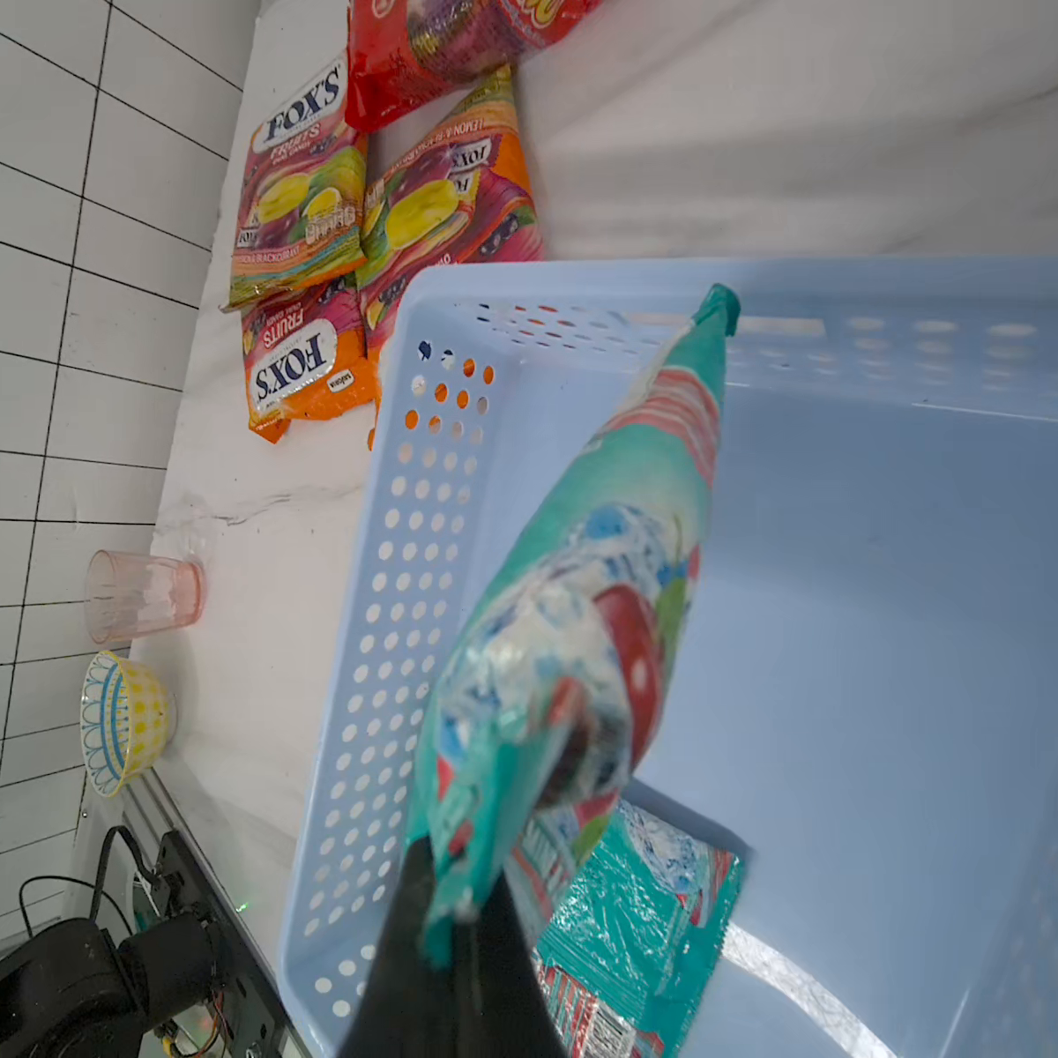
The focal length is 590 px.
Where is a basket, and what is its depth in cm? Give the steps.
Pixel: (1005, 619)
Endpoints: (799, 260), (799, 966)
Size in pixels = 966 - 260 = 706 px
Physical size: about 23.1 cm
Distance = focal length * physical size / size in pixels = 590 * 23.1 / 706 = 19.3 cm
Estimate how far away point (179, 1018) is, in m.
0.492
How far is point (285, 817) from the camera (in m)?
0.439
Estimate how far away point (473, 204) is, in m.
0.320
